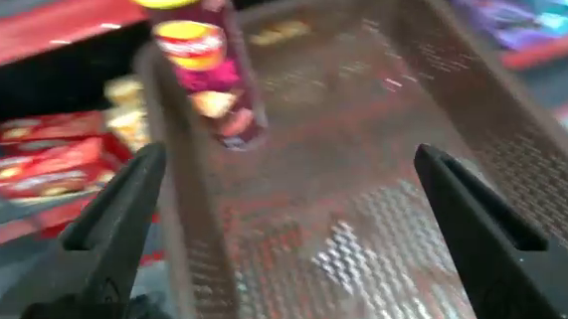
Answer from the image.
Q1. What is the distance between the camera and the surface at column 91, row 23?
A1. 14.4 in

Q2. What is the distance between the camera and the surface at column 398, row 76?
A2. 18.4 in

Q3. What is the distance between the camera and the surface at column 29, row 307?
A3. 2.3 in

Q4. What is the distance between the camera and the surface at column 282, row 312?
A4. 14.1 in

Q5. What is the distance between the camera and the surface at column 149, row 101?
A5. 14.0 in

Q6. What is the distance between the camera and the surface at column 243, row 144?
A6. 16.7 in

